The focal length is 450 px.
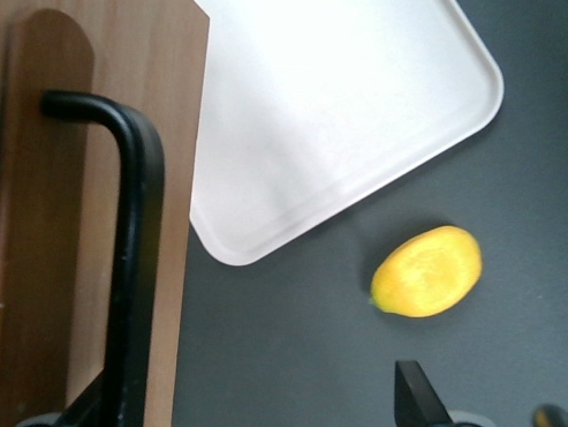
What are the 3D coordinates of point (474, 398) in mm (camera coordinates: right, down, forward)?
(152, 148, 351)

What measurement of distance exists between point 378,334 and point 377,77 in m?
0.210

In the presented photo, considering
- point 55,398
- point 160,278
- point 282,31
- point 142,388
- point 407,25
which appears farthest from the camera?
point 282,31

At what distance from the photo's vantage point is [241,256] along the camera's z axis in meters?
0.389

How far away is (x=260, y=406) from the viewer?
1.285 feet

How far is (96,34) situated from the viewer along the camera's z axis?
152 mm

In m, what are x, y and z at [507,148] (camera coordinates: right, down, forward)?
(0.173, -0.050, 0.340)

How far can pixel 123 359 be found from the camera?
0.109 metres

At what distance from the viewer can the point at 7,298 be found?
12.3 centimetres

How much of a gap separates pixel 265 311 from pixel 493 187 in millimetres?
213

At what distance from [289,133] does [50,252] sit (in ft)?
0.866

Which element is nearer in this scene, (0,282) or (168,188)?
(0,282)

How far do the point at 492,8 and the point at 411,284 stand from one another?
0.221m

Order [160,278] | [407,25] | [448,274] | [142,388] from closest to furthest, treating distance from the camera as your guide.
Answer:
[142,388], [160,278], [448,274], [407,25]

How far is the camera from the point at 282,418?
38.7cm

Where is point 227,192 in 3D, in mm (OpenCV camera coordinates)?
(-50, -19, 391)

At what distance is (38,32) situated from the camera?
12.8 cm

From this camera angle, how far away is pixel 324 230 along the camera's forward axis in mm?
375

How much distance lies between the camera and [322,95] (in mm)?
370

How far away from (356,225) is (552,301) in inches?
6.30

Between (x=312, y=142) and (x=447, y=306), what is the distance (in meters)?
0.167

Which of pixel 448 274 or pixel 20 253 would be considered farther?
pixel 448 274

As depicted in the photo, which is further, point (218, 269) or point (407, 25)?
point (218, 269)
